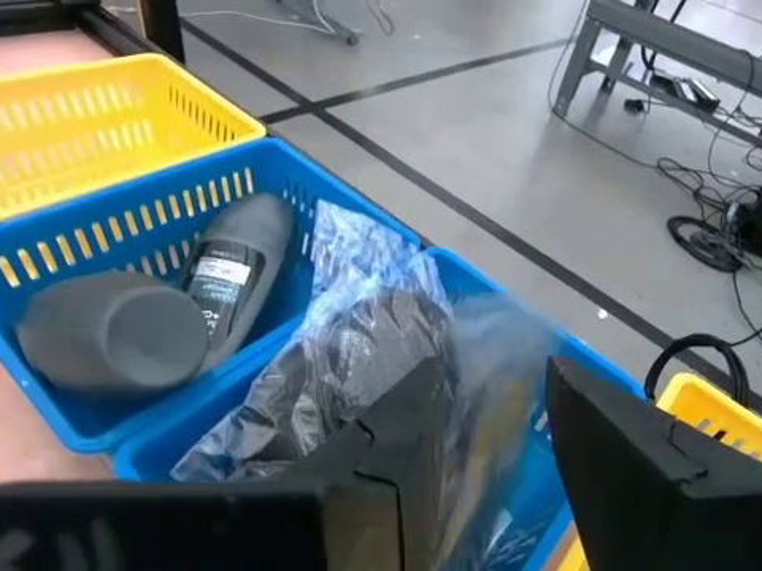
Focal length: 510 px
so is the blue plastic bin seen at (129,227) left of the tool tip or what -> Yes
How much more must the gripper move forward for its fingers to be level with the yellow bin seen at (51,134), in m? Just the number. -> 0.205
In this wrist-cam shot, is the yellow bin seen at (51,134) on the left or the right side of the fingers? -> left
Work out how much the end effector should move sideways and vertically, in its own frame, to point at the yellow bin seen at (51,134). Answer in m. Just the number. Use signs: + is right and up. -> -0.234, 0.037
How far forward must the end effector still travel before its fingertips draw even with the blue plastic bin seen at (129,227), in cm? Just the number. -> 13.3
